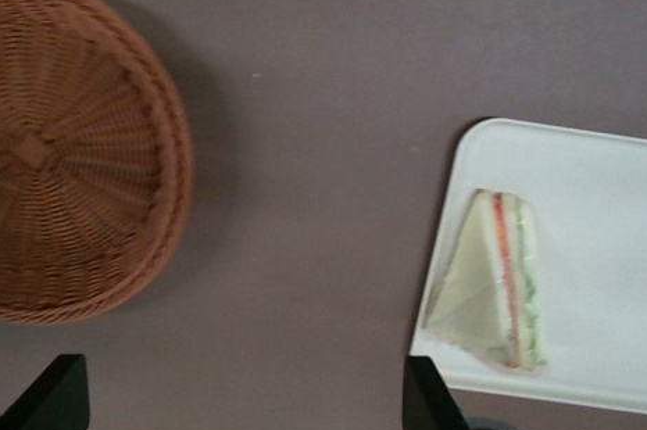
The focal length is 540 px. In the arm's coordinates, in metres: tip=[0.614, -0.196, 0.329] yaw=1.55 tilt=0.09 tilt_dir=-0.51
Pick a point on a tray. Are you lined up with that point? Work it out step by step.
Tray: pixel (633, 211)
Spot straight below the gripper: (289, 159)
Error right in the image ≈ 0.305 m
Error up in the image ≈ -0.049 m
Image right, in the arm's axes = (cos(yaw), sin(yaw)) = (cos(1.55), sin(1.55)) = (0.021, 1.000)
Image up, in the arm's axes = (-sin(yaw), cos(yaw)) = (-1.000, 0.021)
Move = error right * image right + error up * image up = 0.305 * (0.021, 1.000) + (-0.049) * (-1.000, 0.021) = (0.055, 0.304) m
Goal = tip + move = (0.614, -0.196) + (0.055, 0.304) = (0.669, 0.108) m
Length of the move = sqrt(0.055^2 + 0.304^2) = 0.309 m
Lined up (within 0.02 m)? 0.309 >= 0.02, so no
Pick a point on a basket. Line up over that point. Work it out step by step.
Basket: pixel (18, 151)
Spot straight below the gripper: (289, 159)
Error right in the image ≈ -0.235 m
Error up in the image ≈ 0.011 m
Image right, in the arm's axes = (cos(yaw), sin(yaw)) = (cos(1.55), sin(1.55)) = (0.021, 1.000)
Image up, in the arm's axes = (-sin(yaw), cos(yaw)) = (-1.000, 0.021)
Move = error right * image right + error up * image up = -0.235 * (0.021, 1.000) + 0.011 * (-1.000, 0.021) = (-0.016, -0.235) m
Goal = tip + move = (0.614, -0.196) + (-0.016, -0.235) = (0.598, -0.431) m
Length of the move = sqrt((-0.016)^2 + (-0.235)^2) = 0.236 m
Lined up to begin with (within 0.02 m)? 0.236 >= 0.02, so no
